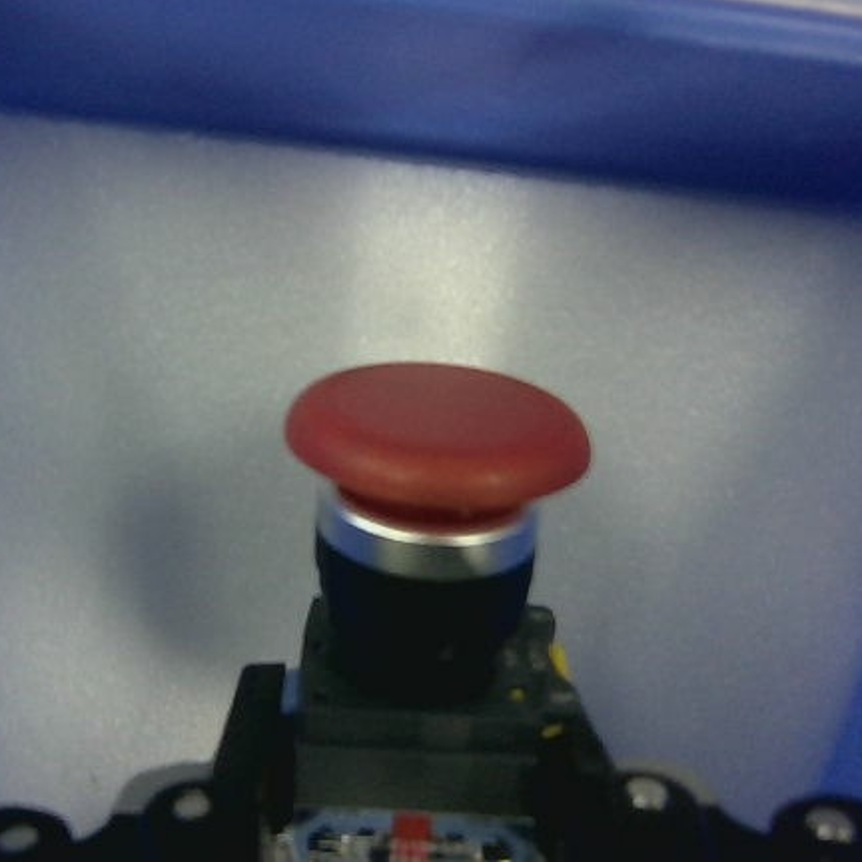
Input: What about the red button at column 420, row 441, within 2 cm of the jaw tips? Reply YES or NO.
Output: NO.
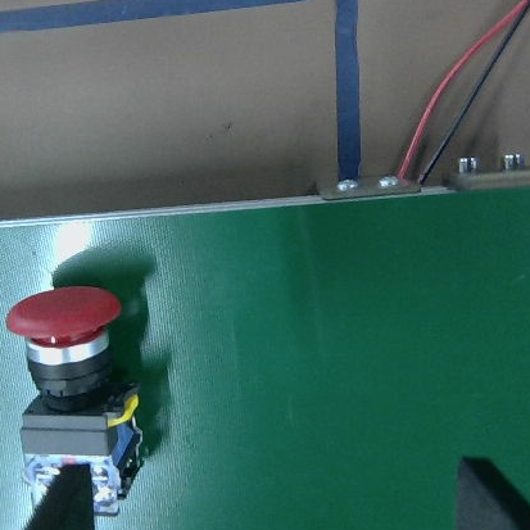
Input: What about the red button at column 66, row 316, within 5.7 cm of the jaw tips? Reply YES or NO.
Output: NO.
